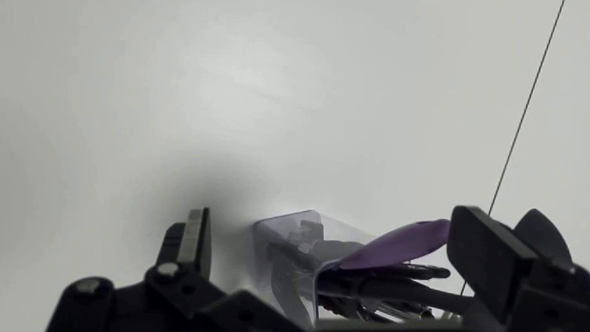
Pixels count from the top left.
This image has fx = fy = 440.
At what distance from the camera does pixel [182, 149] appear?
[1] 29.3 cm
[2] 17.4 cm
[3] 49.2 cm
[3] 49.2 cm
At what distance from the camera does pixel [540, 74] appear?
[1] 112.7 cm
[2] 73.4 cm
[2] 73.4 cm
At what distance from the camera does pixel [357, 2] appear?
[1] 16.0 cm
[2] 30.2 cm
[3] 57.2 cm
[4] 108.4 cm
[3] 57.2 cm
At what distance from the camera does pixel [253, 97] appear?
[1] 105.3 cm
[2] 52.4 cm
[2] 52.4 cm
